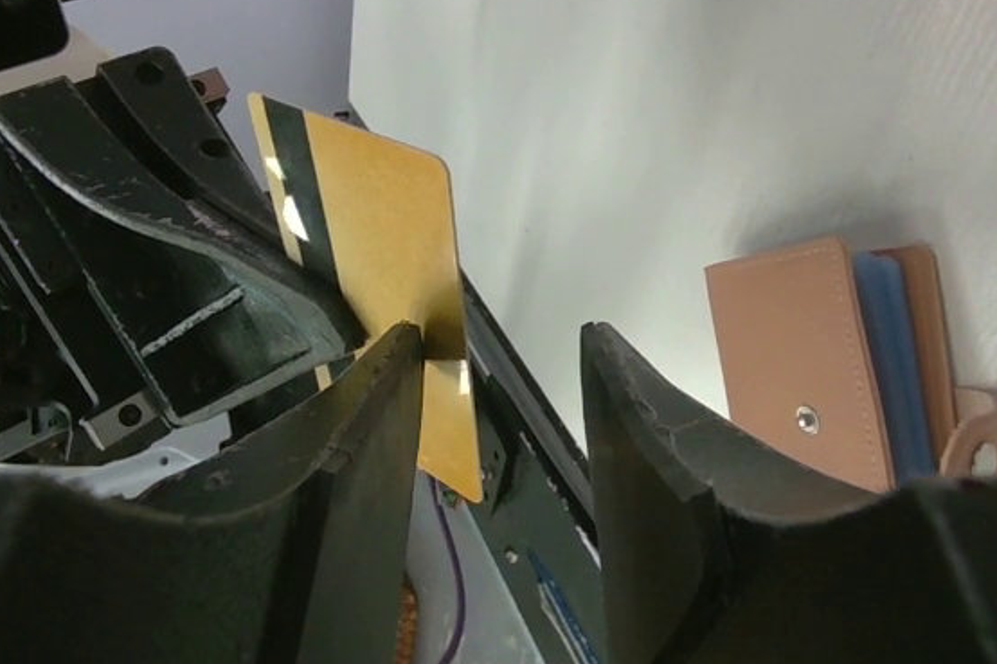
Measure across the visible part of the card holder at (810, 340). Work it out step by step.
Actual size ≈ 7.0 cm
Edge pixels: (726, 386), (948, 349)
Apparent size = √((948 − 726)² + (386 − 349)²) = 225 px
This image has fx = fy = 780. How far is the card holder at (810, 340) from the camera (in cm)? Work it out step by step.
Distance from the camera = focal length × actual size ÷ apparent size = 780 × 7.0 ÷ 225 = 24.3 cm
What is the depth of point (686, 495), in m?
0.067
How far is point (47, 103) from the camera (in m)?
0.205
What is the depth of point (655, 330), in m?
0.337
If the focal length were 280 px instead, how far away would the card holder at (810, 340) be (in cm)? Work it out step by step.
Distance from the camera = focal length × actual size ÷ apparent size = 280 × 7.0 ÷ 225 = 8.7 cm
